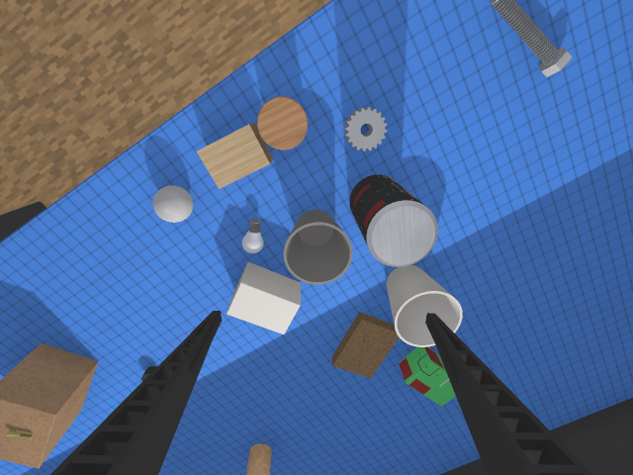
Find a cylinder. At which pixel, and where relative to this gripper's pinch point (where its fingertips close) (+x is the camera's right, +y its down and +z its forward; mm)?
(282, 123), offset (-33, -137, 143)

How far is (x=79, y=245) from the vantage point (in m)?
0.403

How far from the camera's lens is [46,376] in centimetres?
42.5

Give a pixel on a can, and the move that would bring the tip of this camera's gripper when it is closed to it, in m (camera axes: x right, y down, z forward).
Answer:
(393, 221), offset (0.065, -0.049, 0.140)

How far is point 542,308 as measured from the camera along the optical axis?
18.60 inches

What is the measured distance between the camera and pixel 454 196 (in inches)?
15.67

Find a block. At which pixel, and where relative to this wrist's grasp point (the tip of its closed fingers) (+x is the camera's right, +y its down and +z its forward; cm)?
(235, 155), offset (-8.8, -12.1, 19.3)

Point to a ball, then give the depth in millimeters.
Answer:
(172, 204), 345 millimeters

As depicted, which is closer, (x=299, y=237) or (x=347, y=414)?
(x=299, y=237)

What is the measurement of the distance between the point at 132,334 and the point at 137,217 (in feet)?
0.620

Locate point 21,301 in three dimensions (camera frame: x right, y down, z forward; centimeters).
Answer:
(-40.8, 8.8, 43.1)

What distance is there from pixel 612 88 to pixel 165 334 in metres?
0.652

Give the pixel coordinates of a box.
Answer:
[265,299]

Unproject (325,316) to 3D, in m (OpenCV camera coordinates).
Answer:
(0.014, 0.116, 0.462)

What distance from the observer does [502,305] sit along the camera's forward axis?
18.39 inches

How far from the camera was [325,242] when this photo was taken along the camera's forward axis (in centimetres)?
41.1

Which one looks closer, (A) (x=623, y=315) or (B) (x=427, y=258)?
(B) (x=427, y=258)

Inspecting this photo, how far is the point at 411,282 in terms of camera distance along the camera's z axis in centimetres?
38.0

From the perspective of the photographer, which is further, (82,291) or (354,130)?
(82,291)

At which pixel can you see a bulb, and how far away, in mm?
(253,237), 384 mm

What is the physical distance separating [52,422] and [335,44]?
0.570 metres

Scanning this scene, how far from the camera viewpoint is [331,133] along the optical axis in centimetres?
36.2

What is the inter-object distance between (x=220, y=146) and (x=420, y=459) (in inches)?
26.06
